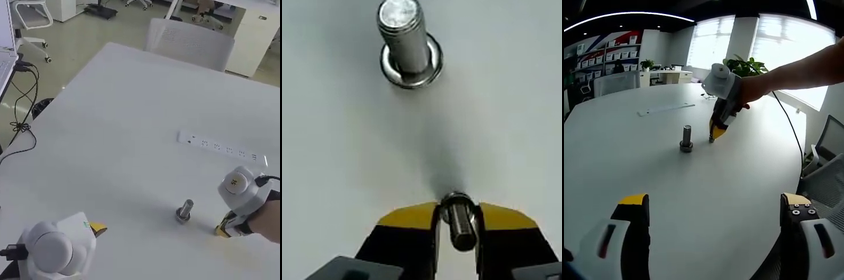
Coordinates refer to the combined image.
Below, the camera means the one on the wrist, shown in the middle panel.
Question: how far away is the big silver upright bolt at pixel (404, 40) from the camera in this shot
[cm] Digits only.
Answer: 9.2

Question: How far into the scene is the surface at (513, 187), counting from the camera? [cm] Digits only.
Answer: 14.3

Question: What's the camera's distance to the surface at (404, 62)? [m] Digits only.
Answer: 0.115

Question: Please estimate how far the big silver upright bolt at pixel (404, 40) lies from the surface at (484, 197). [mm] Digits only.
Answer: 103

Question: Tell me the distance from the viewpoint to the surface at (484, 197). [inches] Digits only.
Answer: 5.7

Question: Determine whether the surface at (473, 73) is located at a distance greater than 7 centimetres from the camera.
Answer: yes

